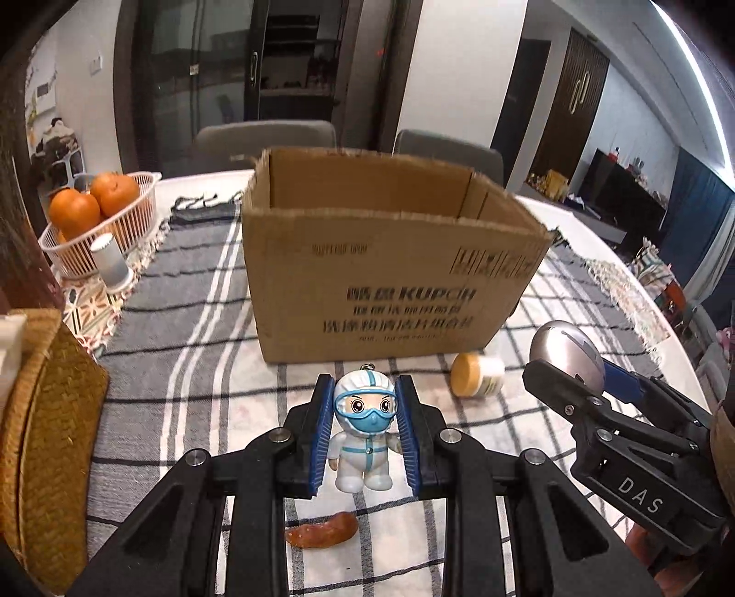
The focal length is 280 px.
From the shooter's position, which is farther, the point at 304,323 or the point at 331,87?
the point at 331,87

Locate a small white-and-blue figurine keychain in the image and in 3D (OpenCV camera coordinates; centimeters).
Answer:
[364,432], at (0.0, 4.6, 10.2)

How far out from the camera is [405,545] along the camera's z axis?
155 mm

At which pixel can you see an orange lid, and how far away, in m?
(474, 374), 0.227 m

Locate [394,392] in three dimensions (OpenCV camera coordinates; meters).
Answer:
(0.012, 0.032, 0.109)

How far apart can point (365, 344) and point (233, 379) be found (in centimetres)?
12.3

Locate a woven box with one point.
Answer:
(42, 436)

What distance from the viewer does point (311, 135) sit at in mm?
565

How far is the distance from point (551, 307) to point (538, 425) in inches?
8.41

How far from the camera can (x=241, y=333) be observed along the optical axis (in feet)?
0.866

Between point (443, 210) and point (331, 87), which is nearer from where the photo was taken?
point (443, 210)

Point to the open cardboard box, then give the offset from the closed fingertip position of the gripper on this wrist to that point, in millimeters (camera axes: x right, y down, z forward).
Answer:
(391, 276), offset (18, -59, 55)

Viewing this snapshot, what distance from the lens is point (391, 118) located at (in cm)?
118.9

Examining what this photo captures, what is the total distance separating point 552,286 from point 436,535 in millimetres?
428

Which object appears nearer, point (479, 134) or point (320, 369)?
point (320, 369)

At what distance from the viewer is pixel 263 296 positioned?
0.181 m

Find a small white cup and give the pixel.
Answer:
[110, 264]

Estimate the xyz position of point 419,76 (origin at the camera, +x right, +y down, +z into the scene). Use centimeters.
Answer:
(27.2, -116.7, 101.9)

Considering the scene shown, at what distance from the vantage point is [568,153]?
2025 millimetres

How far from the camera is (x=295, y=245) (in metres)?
0.156

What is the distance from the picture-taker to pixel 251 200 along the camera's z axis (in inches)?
5.86

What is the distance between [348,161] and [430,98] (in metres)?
1.329
